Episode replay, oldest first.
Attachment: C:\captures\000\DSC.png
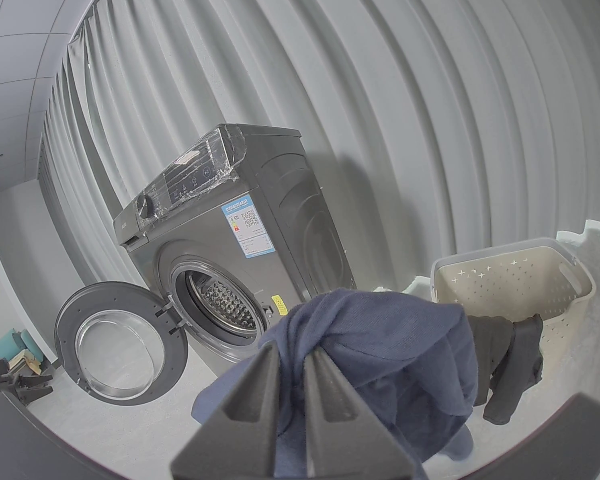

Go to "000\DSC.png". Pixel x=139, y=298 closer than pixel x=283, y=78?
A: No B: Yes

B

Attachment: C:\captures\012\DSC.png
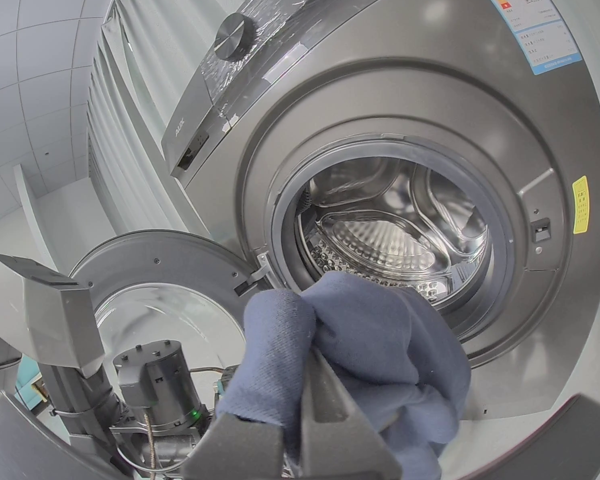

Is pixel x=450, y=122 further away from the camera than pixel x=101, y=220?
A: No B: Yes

A

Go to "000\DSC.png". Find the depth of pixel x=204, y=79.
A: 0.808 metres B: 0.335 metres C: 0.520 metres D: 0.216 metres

A

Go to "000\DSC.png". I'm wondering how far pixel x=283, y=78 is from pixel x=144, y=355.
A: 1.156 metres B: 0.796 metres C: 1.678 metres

A

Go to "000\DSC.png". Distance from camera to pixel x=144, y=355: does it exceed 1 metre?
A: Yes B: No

B

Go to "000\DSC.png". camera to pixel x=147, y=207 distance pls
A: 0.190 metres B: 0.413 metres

B

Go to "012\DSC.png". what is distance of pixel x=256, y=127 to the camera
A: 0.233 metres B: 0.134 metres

A

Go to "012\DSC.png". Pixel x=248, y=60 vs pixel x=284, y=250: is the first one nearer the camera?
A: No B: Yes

B

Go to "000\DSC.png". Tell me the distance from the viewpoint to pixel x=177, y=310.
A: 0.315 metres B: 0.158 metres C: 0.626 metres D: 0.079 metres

C

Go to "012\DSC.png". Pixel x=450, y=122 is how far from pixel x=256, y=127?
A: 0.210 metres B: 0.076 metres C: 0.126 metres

A

